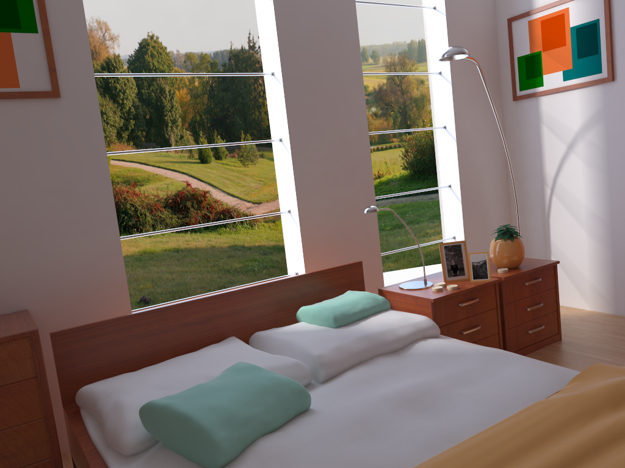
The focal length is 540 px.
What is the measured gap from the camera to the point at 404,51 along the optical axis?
5.15 metres

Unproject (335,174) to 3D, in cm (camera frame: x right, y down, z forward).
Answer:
(13, -32, 290)

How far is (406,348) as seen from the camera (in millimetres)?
2086

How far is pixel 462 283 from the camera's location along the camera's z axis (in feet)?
8.40

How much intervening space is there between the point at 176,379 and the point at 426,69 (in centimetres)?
426

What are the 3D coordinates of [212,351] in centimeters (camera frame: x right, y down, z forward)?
(-38, 45, 207)

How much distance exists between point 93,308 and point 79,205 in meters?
0.44

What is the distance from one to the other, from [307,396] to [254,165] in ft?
11.2

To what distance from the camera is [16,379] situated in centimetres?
177

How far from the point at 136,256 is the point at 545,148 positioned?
3152 millimetres

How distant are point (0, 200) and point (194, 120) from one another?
2670 millimetres

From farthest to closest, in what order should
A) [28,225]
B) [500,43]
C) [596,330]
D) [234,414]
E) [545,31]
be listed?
[500,43]
[545,31]
[596,330]
[28,225]
[234,414]

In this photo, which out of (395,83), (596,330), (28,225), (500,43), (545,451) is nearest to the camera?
(545,451)

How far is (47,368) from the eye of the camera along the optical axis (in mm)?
2188

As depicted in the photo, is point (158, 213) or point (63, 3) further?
point (158, 213)

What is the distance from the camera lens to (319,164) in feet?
9.32

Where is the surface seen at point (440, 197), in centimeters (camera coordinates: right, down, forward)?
(84, -24, 356)

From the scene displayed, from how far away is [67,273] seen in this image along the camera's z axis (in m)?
2.21

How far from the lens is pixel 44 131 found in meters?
2.15

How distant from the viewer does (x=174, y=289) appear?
15.1 feet

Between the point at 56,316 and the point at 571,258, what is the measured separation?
114 inches

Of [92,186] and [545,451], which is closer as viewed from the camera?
[545,451]
